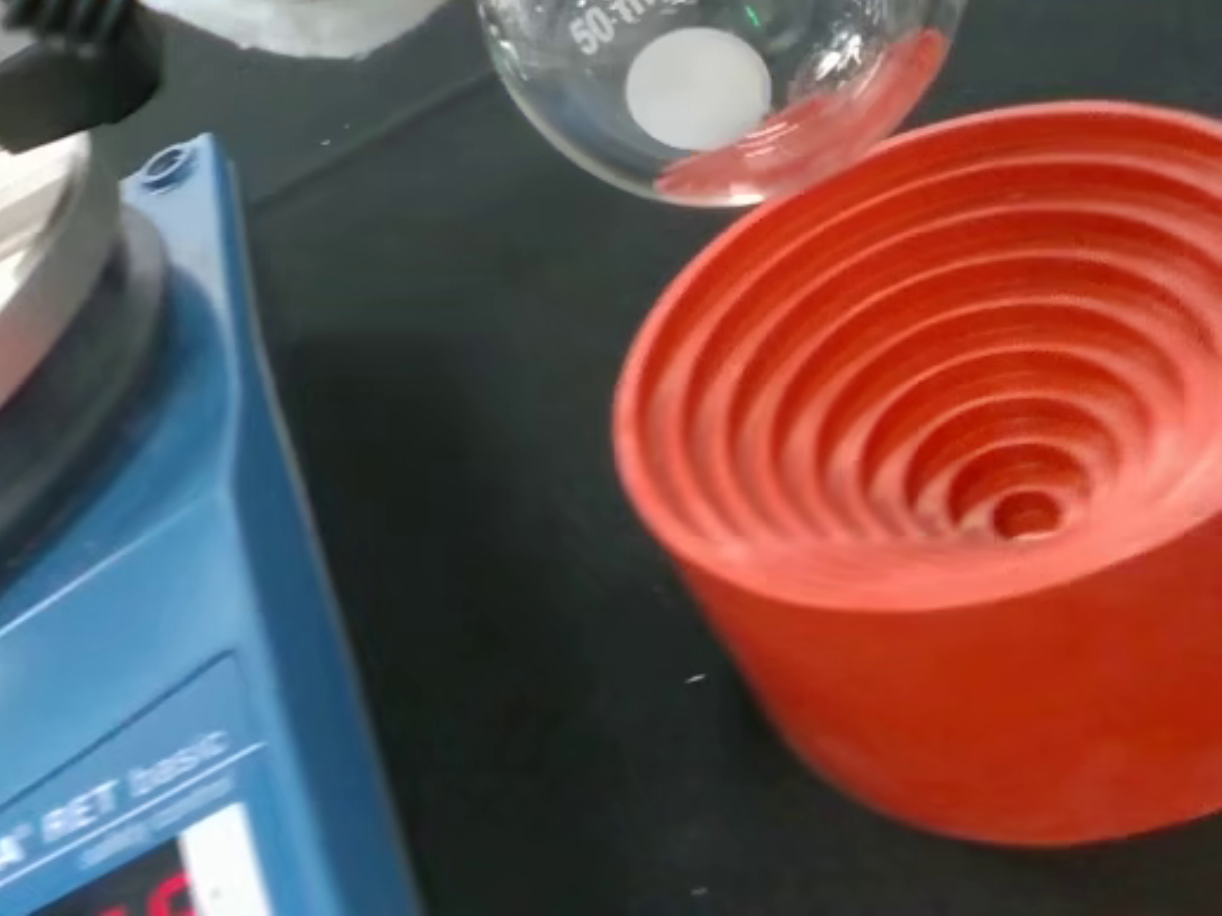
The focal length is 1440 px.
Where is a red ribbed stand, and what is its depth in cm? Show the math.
Position in the image: (950, 466)
Edges: (918, 131), (918, 824)
Apparent span = 824 − 131 = 693 px
Physical span ≈ 10.1 cm
Distance = focal length × physical span ÷ apparent span = 1440 × 10.1 ÷ 693 = 21.0 cm
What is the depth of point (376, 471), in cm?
31.5
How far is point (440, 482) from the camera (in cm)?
30.2
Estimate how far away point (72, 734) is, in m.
0.201
